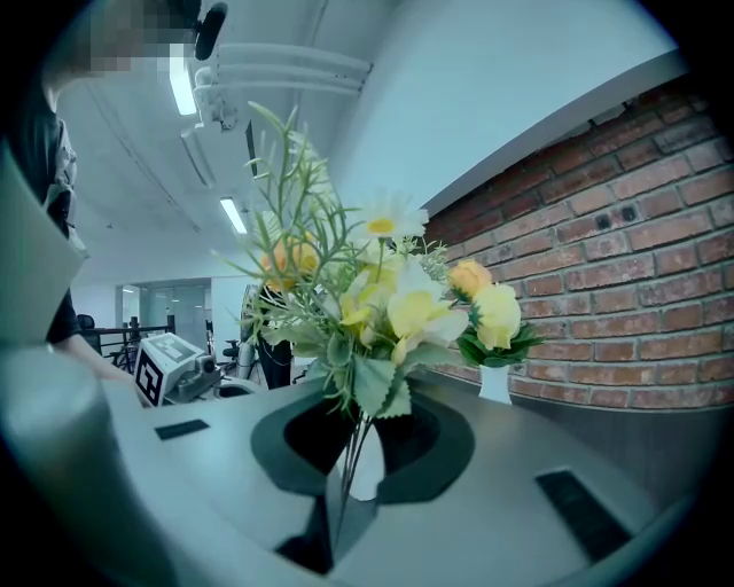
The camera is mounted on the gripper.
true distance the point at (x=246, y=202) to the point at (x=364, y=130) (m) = 2.4
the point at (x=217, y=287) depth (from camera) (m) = 3.2
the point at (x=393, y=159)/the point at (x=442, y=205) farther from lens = point at (x=393, y=159)
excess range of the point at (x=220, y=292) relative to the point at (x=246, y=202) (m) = 0.9
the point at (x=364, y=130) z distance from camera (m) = 1.0
